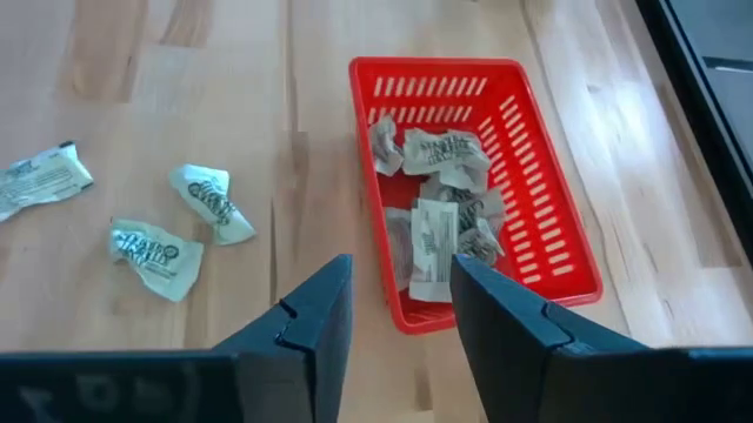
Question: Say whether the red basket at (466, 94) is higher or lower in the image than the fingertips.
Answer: higher

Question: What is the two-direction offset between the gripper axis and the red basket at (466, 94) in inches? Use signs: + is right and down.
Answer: 2.0, -1.5

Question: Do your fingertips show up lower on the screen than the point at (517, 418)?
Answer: no

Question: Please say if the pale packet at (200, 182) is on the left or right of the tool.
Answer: left

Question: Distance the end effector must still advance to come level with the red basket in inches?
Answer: 6.7

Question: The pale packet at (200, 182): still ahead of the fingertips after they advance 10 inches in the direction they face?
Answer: no

